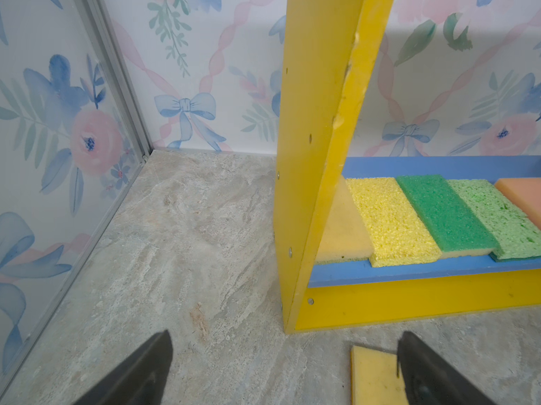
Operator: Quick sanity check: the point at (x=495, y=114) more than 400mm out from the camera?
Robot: yes
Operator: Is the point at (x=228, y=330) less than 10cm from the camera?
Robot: no
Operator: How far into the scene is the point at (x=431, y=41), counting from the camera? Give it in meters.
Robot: 0.478
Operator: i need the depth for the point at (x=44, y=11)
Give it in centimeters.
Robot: 38.5
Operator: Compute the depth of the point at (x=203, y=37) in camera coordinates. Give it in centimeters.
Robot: 49.3
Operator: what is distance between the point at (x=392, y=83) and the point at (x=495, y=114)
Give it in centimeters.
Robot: 29.0
